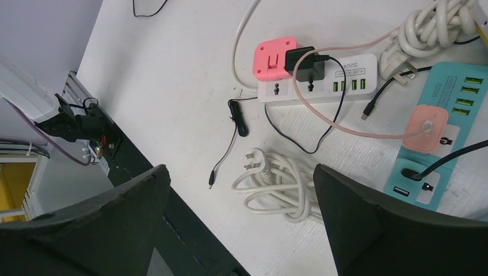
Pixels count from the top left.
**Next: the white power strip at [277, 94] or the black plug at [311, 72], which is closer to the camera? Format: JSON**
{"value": "black plug"}

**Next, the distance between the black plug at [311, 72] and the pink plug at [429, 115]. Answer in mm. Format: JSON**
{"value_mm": 126}

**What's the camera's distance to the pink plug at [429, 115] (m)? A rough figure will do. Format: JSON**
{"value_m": 0.22}

